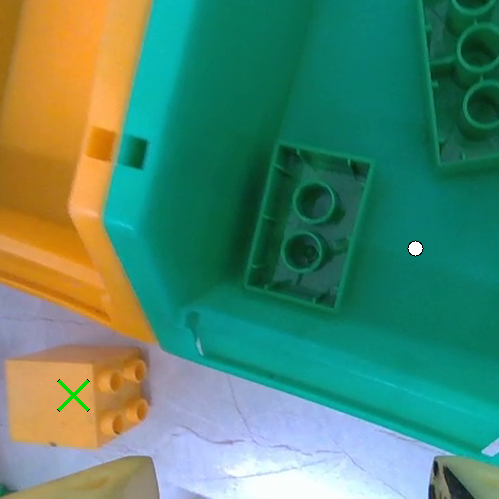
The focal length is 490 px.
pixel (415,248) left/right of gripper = Right.
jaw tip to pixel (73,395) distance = 11.2 centimeters.
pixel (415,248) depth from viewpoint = 16.6 centimeters.
